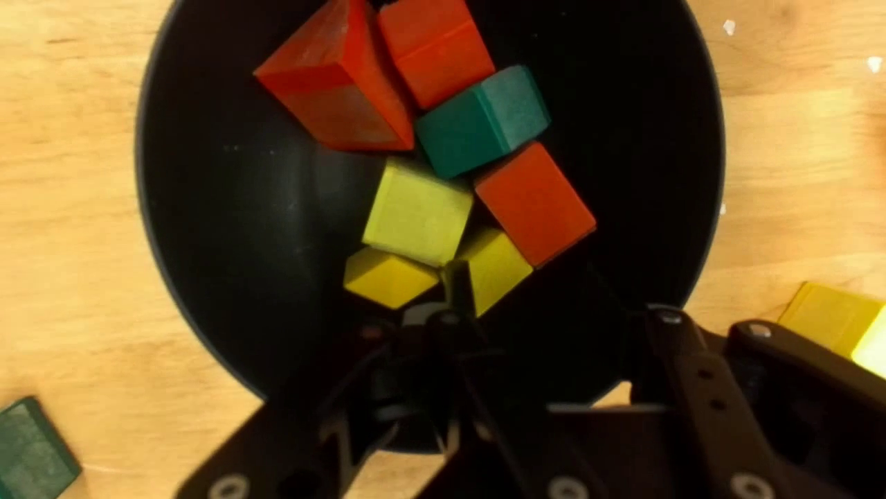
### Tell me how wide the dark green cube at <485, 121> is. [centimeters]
Around 2.4 centimeters.

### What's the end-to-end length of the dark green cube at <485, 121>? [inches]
Around 1.7 inches.

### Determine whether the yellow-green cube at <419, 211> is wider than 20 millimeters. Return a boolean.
True

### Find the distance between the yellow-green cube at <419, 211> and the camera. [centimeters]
Around 17.9 centimeters.

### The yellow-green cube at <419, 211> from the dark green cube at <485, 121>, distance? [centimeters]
Around 3.9 centimeters.

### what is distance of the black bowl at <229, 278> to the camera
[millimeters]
Around 161 millimeters.

